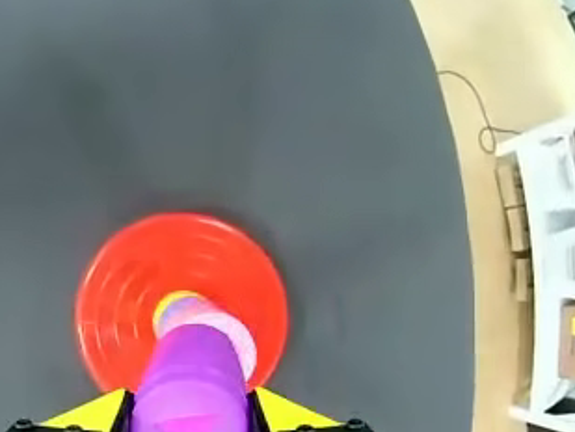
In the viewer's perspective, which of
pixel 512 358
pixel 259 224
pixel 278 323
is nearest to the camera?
pixel 278 323

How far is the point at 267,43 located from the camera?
0.37 metres

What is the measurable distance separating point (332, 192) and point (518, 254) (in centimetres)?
138.2

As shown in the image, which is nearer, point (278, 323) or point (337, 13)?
point (278, 323)

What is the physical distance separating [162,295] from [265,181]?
13.3cm

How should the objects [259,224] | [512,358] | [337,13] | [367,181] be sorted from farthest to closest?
[512,358]
[337,13]
[367,181]
[259,224]

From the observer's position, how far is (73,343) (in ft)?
0.89

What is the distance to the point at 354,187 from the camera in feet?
1.23

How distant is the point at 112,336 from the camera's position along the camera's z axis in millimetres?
263

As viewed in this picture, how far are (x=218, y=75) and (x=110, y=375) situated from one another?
27.8cm

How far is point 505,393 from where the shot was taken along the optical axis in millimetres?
1311

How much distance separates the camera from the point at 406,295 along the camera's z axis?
0.38 meters

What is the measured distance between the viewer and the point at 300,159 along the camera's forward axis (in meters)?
0.36

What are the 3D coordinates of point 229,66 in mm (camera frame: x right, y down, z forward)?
(-50, -143, 354)

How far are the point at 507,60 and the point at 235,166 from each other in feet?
6.03

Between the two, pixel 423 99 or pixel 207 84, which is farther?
pixel 423 99

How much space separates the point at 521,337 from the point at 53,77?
172.0 centimetres

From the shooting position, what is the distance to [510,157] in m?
1.42

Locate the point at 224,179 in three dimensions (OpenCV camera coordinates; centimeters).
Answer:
(-5.4, -3.1, 33.5)

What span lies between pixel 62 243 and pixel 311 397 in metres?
0.26

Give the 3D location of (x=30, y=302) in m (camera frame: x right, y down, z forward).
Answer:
(-0.206, 0.069, 0.265)

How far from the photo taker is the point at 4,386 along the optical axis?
244 mm

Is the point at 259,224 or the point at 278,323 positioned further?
the point at 259,224
